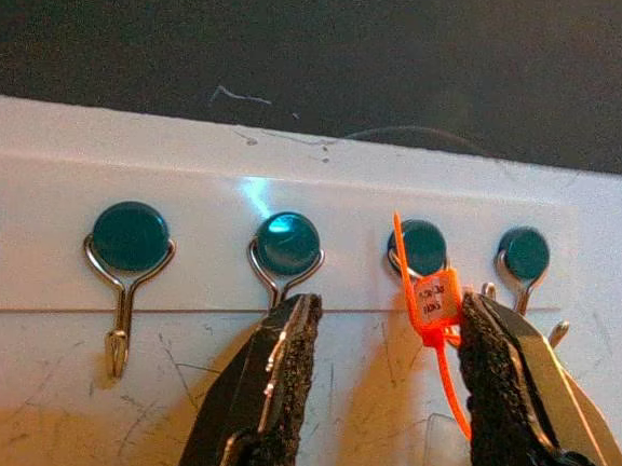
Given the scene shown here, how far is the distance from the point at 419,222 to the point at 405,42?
0.212 feet

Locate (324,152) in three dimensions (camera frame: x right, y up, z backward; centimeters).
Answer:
(0.4, 2.4, -13.3)

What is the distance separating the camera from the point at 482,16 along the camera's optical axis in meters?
0.158

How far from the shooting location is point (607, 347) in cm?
16.2

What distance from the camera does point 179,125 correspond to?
0.397 ft

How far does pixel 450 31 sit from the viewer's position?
0.154m

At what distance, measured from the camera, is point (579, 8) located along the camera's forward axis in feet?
0.559

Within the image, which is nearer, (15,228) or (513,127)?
(15,228)

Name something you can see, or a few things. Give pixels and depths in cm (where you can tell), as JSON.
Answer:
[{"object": "orange zip tie", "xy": [435, 306]}, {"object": "hook rail", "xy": [298, 244], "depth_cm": 12.1}]

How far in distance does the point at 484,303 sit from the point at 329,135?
6.7 centimetres

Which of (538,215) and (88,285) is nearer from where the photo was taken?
(88,285)

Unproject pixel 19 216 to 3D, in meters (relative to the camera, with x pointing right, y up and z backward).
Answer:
(-0.069, 0.004, -0.106)

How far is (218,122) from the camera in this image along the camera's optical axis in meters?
0.125

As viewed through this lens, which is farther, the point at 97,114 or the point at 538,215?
the point at 538,215

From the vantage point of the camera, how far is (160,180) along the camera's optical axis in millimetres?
116

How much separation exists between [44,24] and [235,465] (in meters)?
0.115

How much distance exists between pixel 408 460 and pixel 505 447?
0.202ft

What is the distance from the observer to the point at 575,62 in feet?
0.553
